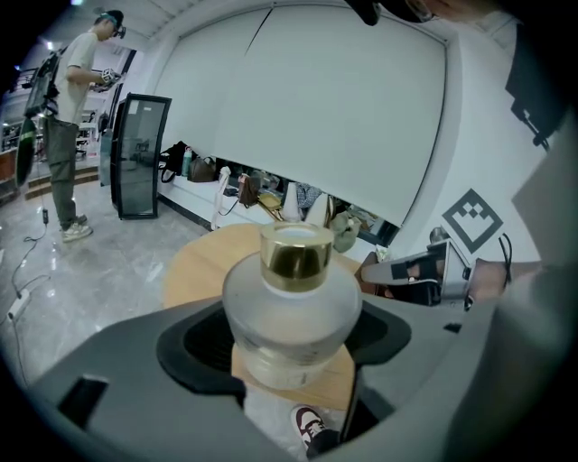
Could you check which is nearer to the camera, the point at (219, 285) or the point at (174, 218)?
the point at (219, 285)
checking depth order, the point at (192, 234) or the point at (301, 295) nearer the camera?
the point at (301, 295)
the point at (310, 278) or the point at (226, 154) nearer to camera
the point at (310, 278)
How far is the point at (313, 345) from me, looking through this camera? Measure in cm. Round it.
6 cm
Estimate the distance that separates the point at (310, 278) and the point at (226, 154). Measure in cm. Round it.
133 cm
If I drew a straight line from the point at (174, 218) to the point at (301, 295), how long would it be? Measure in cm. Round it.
153 cm
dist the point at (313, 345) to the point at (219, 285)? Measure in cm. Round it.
25 cm
